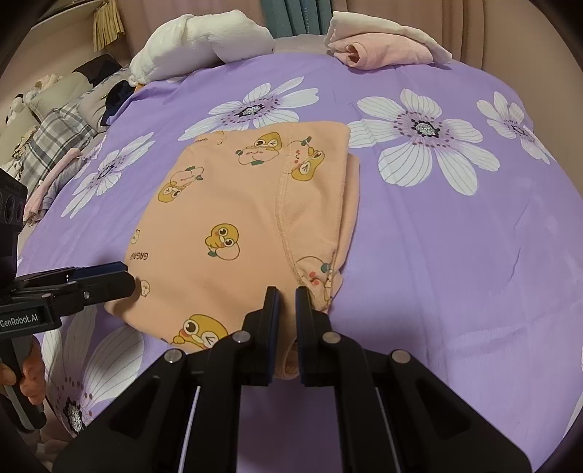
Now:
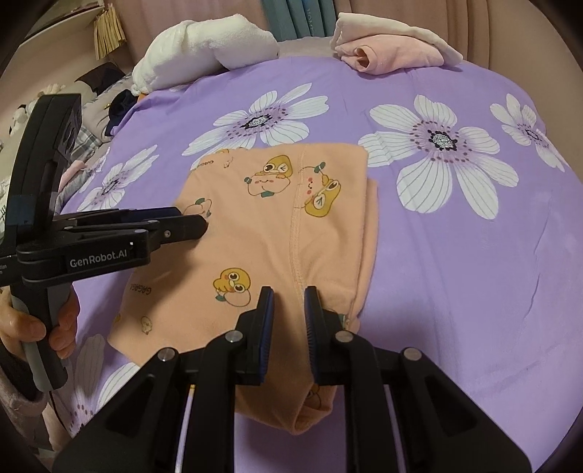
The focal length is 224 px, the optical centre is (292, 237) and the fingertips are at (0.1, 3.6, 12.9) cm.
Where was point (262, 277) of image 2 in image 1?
[250, 229]
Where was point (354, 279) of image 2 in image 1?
[336, 230]
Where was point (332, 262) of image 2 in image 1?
[315, 217]
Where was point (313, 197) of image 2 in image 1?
[299, 165]
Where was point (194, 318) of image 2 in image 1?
[188, 276]
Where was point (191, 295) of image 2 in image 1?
[185, 254]
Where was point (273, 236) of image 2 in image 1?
[261, 196]
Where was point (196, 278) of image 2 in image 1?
[190, 238]
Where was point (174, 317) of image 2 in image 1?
[171, 277]
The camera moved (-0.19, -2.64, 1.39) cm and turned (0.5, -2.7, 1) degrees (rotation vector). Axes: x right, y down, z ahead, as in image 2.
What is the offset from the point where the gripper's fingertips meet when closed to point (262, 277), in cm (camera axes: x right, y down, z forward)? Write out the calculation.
In image 1: (250, 229)
Lens distortion: small
Corrected for the turn = (250, 229) rotated by (-0.5, 2.7, -1) degrees = (261, 232)
Shift in y = 232 − 277 = -45 px
Pixels from centre = 232 − 237 = -5 px
Depth = (focal length × move down − pixels from centre × move ahead) / shift = (224 × (-2.64) − (-5) × 1.39) / (-45) = (-591.36 − (-6.95)) / (-45) = -584.41 / (-45) = 13.0 cm
Right of the camera = (x − centre x) × depth / focal length = (262 − 292) × 13.0 / 224 = -1.7 cm
Down from the camera = (y − centre y) × depth / focal length = (277 − 237) × 13.0 / 224 = 2.3 cm
Offset = (right, down, depth) − fingertips = (-1.7, 2.3, 13.0) − (0.1, 3.6, 12.9) = (-1.8, -1.3, 0.1) cm
Would the fingertips close on that exact spot? maybe
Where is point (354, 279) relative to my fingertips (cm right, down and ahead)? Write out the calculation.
In image 1: (336, 230)
Lens distortion: small
Corrected for the turn = (336, 230) rotated by (-0.5, 2.7, -1) degrees = (347, 231)
Shift in y = 231 − 279 = -48 px
Pixels from centre = 231 − 237 = -6 px
Depth = (focal length × move down − pixels from centre × move ahead) / shift = (224 × (-2.64) − (-6) × 1.39) / (-48) = (-591.36 − (-8.34)) / (-48) = -583.02 / (-48) = 12.1 cm
Right of the camera ≈ 3.5 cm
Down from the camera ≈ 2.3 cm
Offset = (right, down, depth) − fingertips = (3.5, 2.3, 12.1) − (0.1, 3.6, 12.9) = (3.4, -1.3, -0.8) cm
Would the fingertips close on that exact spot? maybe
